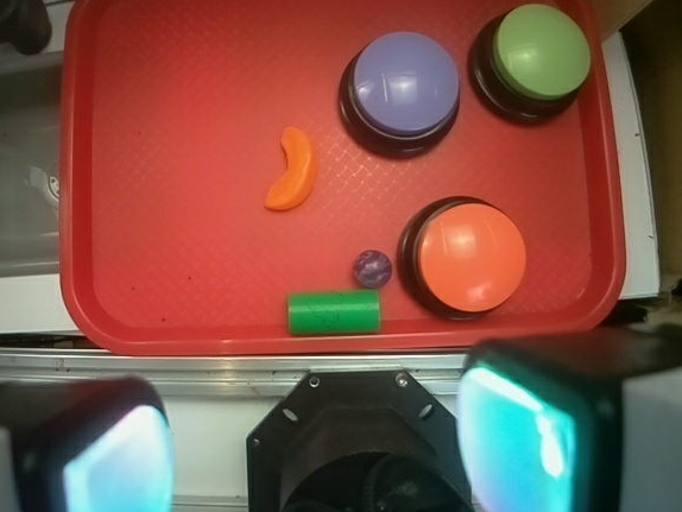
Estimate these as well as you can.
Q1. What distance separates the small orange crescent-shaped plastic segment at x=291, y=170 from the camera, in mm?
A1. about 279 millimeters

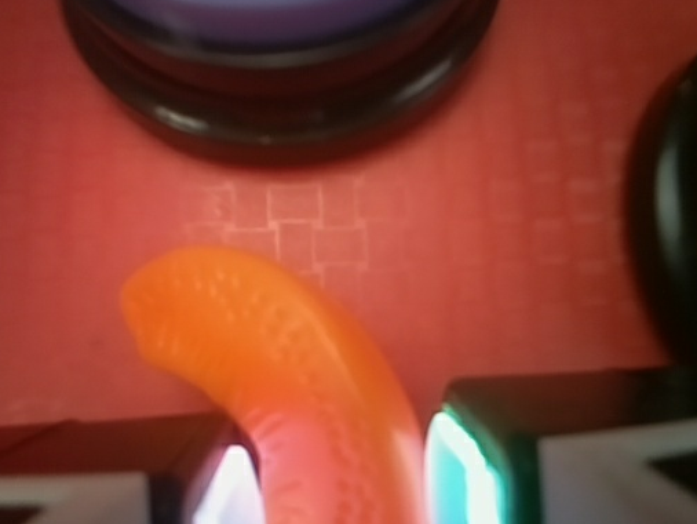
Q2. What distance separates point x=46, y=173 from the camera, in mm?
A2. about 88 millimeters

